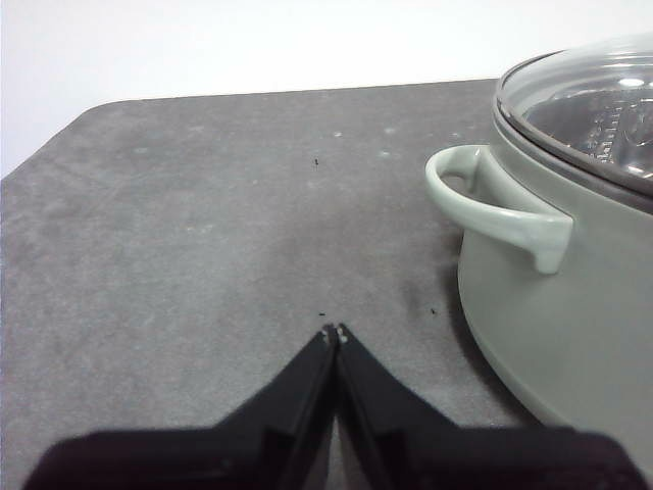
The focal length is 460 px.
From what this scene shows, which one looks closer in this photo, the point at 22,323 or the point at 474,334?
the point at 474,334

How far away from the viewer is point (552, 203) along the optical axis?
0.174 metres

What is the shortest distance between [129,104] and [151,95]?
0.040 metres

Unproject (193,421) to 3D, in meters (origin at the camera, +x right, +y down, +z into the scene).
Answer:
(-0.074, 0.092, 0.244)

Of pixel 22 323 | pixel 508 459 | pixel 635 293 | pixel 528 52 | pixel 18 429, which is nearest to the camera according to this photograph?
pixel 508 459

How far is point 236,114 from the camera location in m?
0.660

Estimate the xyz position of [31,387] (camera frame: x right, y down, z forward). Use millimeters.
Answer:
(-175, 82, 268)

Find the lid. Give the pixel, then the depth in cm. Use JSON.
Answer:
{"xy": [597, 107], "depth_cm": 27.9}

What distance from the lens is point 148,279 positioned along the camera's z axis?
1.139ft

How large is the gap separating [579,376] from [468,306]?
78 mm

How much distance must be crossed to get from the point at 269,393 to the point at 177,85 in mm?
745

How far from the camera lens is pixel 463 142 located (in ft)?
1.761

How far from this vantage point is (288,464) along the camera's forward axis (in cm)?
7.0

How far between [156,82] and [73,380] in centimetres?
58.5

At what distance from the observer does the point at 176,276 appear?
0.349 m

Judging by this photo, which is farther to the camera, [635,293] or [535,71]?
[535,71]

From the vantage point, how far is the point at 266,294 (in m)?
0.326

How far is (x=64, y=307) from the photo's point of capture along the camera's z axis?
0.325 meters
